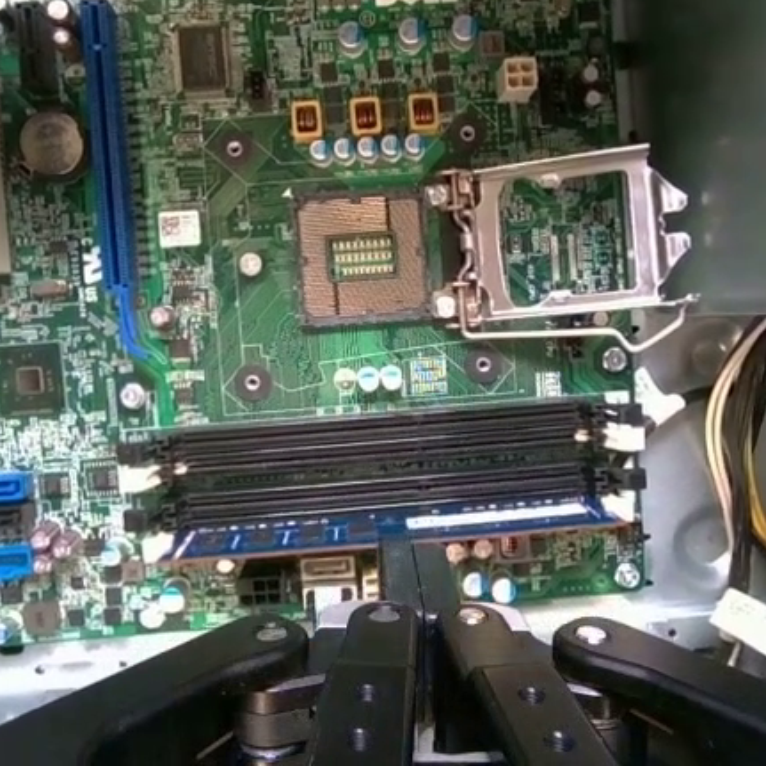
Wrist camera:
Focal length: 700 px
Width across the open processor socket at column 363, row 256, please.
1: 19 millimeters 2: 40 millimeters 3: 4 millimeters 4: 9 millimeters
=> 2
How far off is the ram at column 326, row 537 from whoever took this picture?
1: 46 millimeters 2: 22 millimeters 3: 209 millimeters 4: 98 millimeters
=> 3
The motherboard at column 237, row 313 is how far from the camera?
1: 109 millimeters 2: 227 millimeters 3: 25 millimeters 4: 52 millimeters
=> 2
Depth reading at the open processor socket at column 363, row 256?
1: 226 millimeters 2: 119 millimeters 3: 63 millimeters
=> 1
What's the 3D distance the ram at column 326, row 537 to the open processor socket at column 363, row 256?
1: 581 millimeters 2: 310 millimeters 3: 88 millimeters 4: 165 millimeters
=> 3
